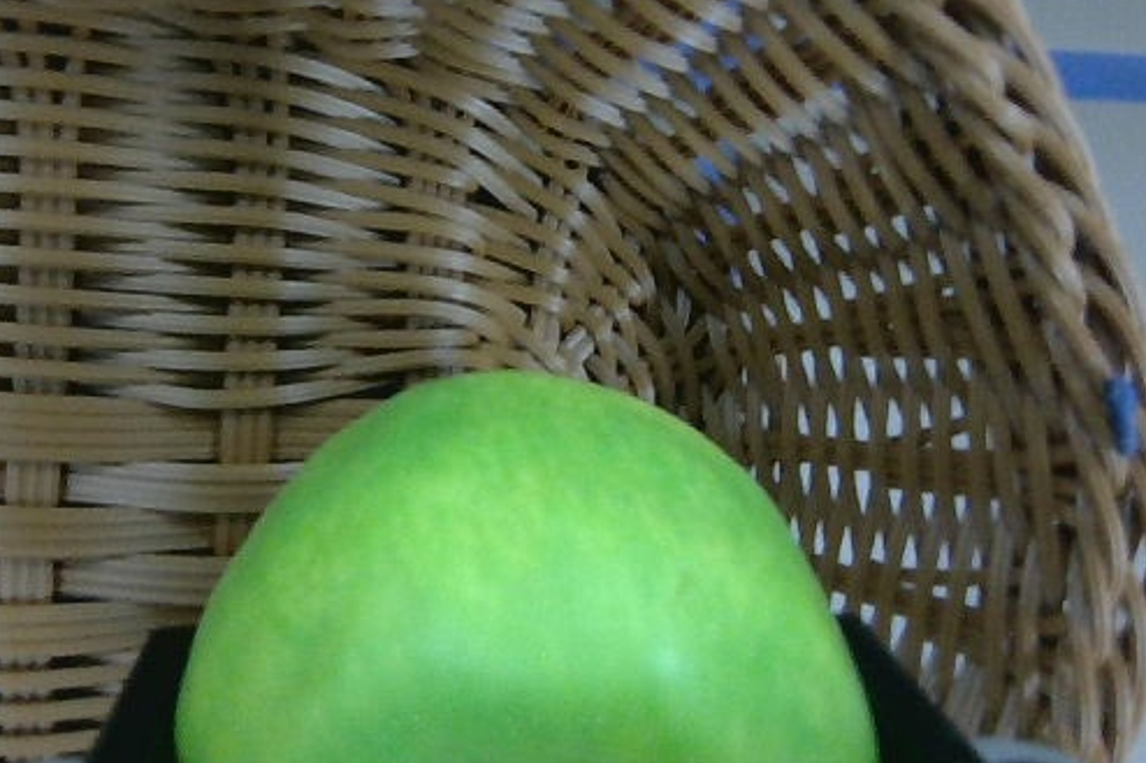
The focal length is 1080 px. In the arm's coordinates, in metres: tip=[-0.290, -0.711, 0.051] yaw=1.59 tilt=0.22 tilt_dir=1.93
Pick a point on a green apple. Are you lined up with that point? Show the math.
Green apple: pixel (520, 615)
Where the gripper would land: (445, 580)
Offset right in the picture ≈ -0.010 m (as if seen from straight overhead; perspective puts the point's pixel right of the landing spot)
Offset up in the picture ≈ 0.022 m (as if seen from straight overhead; perspective puts the point's pixel below the landing spot)
Picture right, in the arm's axes = (cos(yaw), sin(yaw)) = (cos(1.59), sin(1.59)) = (-0.019, 1.000)
Picture up, in the arm's axes = (-sin(yaw), cos(yaw)) = (-1.000, -0.019)
Move = offset right × picture right + offset up × picture up = -0.010 × (-0.019, 1.000) + 0.022 × (-1.000, -0.019) = (-0.022, -0.010) m
Goal = tip + move = (-0.290, -0.711) + (-0.022, -0.010) = (-0.312, -0.721) m
Length of the move = √((-0.022)² + (-0.010)²) = 0.024 m
Lined up (within 0.02 m)? 0.024 ≥ 0.02, so no
